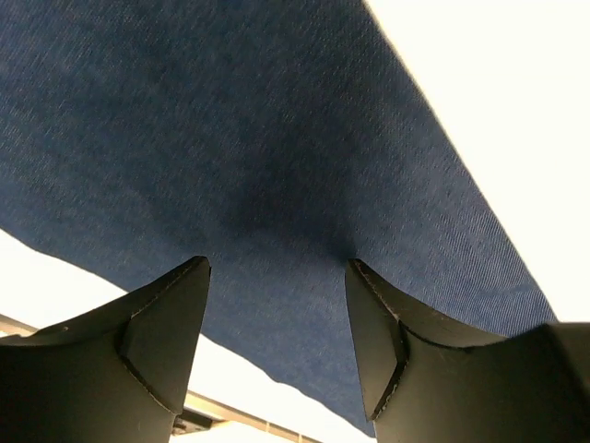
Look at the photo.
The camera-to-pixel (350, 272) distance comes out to 0.134 m.
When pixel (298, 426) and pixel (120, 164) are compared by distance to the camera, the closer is pixel (120, 164).
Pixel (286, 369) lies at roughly 0.247 m from the camera.
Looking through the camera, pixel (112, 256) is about 0.171 m away.
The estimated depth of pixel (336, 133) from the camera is 0.109 m.
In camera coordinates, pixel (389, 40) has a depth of 0.088 m.
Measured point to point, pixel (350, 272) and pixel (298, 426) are 0.289 m apart.
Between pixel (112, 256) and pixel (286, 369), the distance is 0.140 m.
